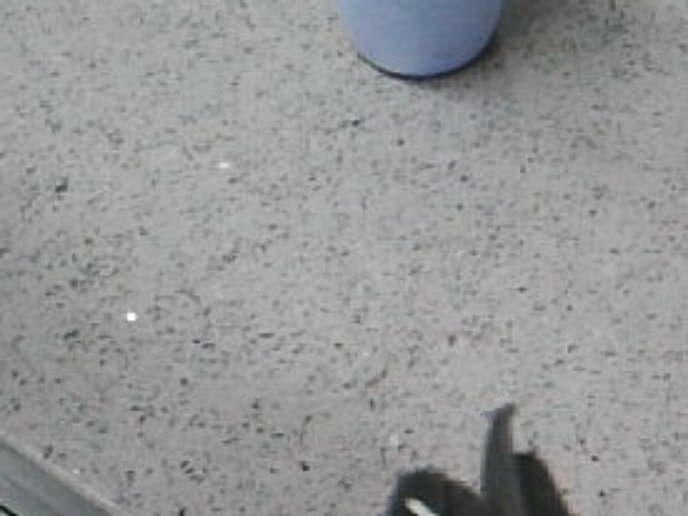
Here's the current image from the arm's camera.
[request] Depth reading at the spot at (486, 11)? Use millimetres. Leave out the unit.
[reply] 410
[request] Does the camera see the spot at (466, 78) at a greater distance than the spot at (499, 306)? Reply YES or NO.
[reply] YES
[request] Distance from camera to the spot at (196, 16) minus distance to the spot at (631, 209): what is it? Use millimetres. Leave out the unit.
[reply] 71
[request] Estimate the camera's range to the spot at (591, 394). Use millimetres. Leave out the unit.
[reply] 352
[request] So how far is the spot at (466, 78) from the spot at (591, 394)? Use millimetres. Leave out the unit.
[reply] 131
[request] Looking at this photo, what's the depth of the spot at (91, 294)? Use millimetres. Leave out the unit.
[reply] 390
[request] how far is it the spot at (631, 209) to the spot at (499, 306)
Use millimetres. Leave out the unit.
[reply] 57
